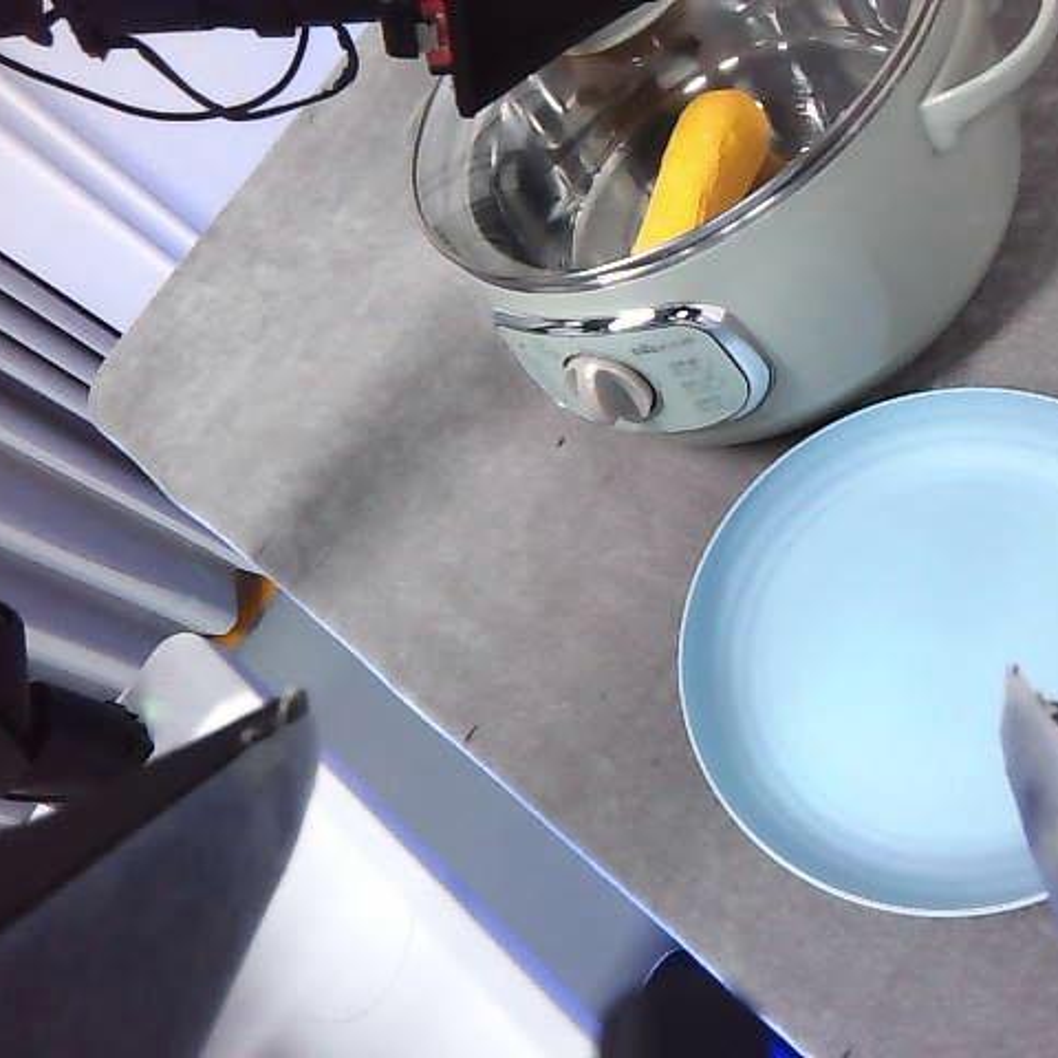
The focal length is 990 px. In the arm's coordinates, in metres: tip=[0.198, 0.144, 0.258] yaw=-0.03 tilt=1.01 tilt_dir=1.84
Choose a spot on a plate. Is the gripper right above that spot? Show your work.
Plate: pixel (946, 538)
Spot straight below the gripper: (983, 991)
Offset right in the image ≈ 0.015 m (measured in the arm's xy plane; from this camera angle, the point appears left of the landing spot)
Offset up in the image ≈ 0.160 m
Image right, in the arm's axes = (cos(yaw), sin(yaw)) = (cos(-0.03), sin(-0.03)) = (1.000, -0.030)
Image up, in the arm's axes = (-sin(yaw), cos(yaw)) = (0.030, 1.000)
Move = offset right * image right + offset up * image up = 0.015 * (1.000, -0.030) + 0.160 * (0.030, 1.000) = (0.020, 0.160) m
Target = tip + move = (0.198, 0.144) + (0.020, 0.160) = (0.218, 0.304) m
Length of the move = sqrt(0.020^2 + 0.160^2) = 0.161 m
Lined up (within 0.02 m)? 0.161 >= 0.02, so no
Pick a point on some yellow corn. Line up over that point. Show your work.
Yellow corn: pixel (717, 155)
Spot straight below the gripper: (983, 991)
Offset right in the image ≈ -0.045 m
Offset up in the image ≈ 0.328 m
Image right, in the arm's axes = (cos(yaw), sin(yaw)) = (cos(-0.03), sin(-0.03)) = (1.000, -0.030)
Image up, in the arm's axes = (-sin(yaw), cos(yaw)) = (0.030, 1.000)
Move = offset right * image right + offset up * image up = -0.045 * (1.000, -0.030) + 0.328 * (0.030, 1.000) = (-0.035, 0.329) m
Target = tip + move = (0.198, 0.144) + (-0.035, 0.329) = (0.163, 0.473) m
Length of the move = sqrt((-0.035)^2 + 0.329^2) = 0.331 m
Lined up before moving (within 0.02 m)? 0.331 >= 0.02, so no
